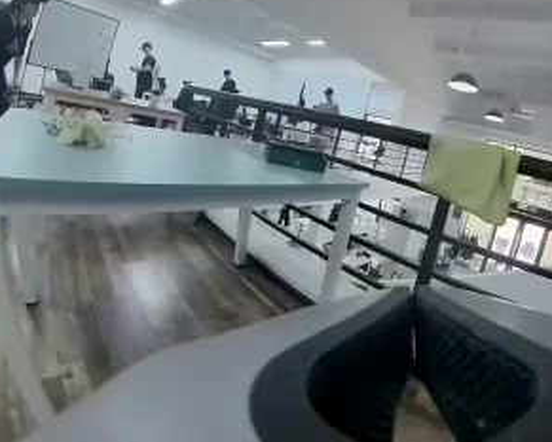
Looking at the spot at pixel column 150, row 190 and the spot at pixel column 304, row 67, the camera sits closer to the spot at pixel column 150, row 190.
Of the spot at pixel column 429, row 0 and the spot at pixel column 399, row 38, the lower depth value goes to the spot at pixel column 429, row 0.
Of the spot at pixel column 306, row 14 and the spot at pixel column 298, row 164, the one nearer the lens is the spot at pixel column 298, row 164.
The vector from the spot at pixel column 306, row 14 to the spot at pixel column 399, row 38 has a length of 215 cm.
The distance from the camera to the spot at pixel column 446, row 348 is 8 cm.
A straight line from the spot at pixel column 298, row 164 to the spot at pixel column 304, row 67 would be 543 cm long.
